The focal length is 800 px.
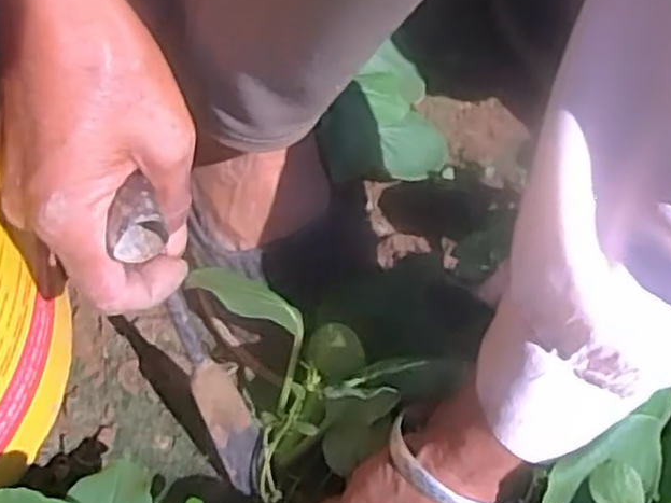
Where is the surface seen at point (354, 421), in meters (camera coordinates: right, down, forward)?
(0.009, 0.084, 0.397)

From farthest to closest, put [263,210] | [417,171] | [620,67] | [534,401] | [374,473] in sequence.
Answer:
[417,171]
[263,210]
[374,473]
[534,401]
[620,67]

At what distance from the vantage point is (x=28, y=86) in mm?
272

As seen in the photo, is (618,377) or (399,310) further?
(399,310)

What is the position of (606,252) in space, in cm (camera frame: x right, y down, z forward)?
(8.7, 0.1, 27.4)

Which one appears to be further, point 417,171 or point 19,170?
point 417,171

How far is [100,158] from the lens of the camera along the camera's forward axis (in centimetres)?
27.8

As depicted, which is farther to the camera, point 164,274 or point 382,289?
point 382,289

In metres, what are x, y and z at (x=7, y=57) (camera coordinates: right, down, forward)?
(-0.117, -0.070, 0.278)

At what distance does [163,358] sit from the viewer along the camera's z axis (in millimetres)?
456

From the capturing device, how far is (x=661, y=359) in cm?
27.4

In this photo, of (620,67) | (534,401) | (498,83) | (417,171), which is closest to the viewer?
(620,67)

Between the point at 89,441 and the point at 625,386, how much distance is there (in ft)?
0.926

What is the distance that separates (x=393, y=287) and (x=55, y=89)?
0.219 meters

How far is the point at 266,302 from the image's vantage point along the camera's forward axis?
0.398 meters

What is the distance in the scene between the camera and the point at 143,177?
0.297m

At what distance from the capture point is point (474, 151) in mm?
547

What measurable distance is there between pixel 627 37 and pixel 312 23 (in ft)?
0.313

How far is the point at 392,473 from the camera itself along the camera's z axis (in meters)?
0.343

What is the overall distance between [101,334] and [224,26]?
0.790ft

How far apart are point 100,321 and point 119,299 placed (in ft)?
0.538

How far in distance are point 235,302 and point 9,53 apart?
163 millimetres

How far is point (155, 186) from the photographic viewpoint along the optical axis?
299mm
